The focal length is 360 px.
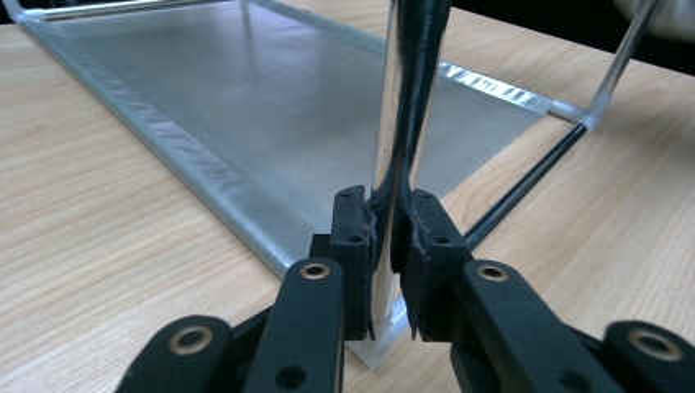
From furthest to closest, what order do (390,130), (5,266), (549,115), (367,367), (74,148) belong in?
(549,115) > (74,148) > (5,266) > (367,367) > (390,130)

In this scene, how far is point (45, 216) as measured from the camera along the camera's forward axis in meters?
0.169

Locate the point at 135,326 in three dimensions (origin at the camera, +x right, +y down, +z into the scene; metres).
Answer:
(-0.080, 0.049, 0.132)

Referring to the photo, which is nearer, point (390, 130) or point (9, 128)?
point (390, 130)

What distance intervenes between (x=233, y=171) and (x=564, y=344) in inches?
7.51

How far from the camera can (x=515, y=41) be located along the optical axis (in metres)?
0.444

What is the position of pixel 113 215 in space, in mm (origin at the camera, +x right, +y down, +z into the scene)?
(-115, 9, 173)

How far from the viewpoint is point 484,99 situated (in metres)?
0.306

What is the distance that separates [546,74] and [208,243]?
14.50 inches

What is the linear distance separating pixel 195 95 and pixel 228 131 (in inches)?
2.42

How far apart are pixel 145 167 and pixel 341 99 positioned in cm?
15.2

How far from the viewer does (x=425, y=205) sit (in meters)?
0.093

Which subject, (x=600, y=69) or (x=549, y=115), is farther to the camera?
(x=600, y=69)

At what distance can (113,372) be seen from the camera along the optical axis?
119mm

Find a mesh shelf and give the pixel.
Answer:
[269, 107]

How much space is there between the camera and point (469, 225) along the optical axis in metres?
0.187

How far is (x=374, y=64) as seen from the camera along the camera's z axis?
1.135 ft

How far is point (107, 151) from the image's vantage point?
212 millimetres
